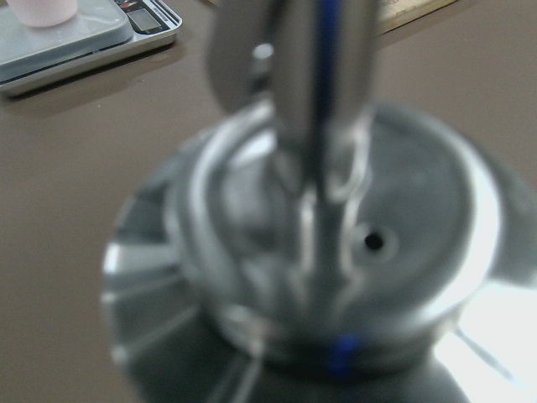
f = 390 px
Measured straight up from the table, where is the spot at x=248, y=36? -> 0.135 m
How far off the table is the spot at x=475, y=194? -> 0.047 m
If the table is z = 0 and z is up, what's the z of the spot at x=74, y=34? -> 0.039 m
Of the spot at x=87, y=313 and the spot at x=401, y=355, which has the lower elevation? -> the spot at x=87, y=313
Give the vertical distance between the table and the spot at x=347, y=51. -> 0.136 m
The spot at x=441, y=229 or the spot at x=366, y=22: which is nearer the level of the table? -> the spot at x=441, y=229
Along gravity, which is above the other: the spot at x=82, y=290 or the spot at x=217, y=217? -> the spot at x=217, y=217
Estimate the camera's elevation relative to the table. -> 0.201 m
